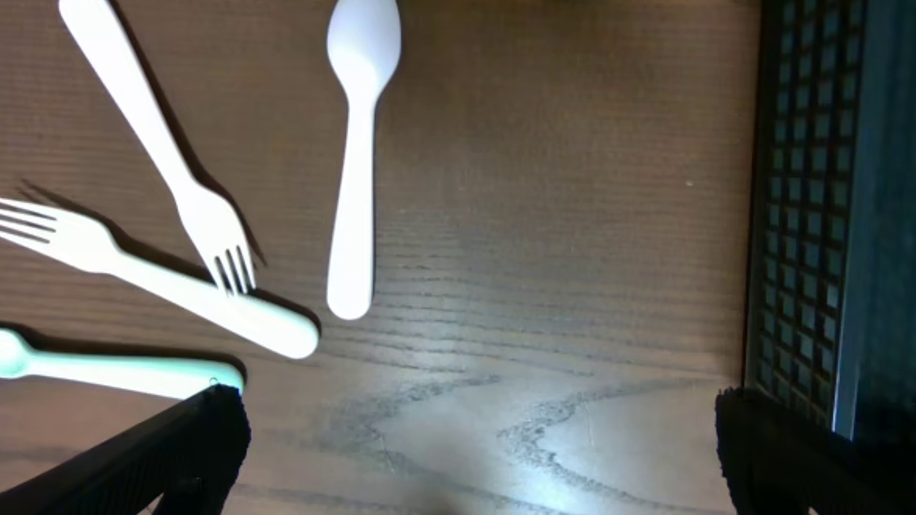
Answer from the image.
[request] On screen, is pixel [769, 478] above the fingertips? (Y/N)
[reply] N
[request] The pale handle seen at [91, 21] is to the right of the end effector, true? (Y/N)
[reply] N
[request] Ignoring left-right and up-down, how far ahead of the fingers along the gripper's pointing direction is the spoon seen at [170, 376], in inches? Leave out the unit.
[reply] 4.9
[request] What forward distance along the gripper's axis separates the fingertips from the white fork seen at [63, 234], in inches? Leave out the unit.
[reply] 5.9
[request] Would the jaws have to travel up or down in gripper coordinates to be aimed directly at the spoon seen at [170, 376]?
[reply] down
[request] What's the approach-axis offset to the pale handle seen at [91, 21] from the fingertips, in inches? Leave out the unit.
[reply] 7.0
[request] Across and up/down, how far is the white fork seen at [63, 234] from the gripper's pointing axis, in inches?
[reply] 7.9 to the left and 1.4 down
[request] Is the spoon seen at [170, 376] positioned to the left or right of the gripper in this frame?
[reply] left
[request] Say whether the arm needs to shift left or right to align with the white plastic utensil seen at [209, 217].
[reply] left
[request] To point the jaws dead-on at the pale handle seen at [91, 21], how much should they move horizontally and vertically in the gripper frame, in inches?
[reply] 6.9 to the left and 2.3 up
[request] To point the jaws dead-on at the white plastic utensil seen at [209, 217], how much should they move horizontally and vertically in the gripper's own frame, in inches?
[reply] 5.0 to the left and 1.1 down
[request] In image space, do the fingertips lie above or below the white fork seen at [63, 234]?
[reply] below
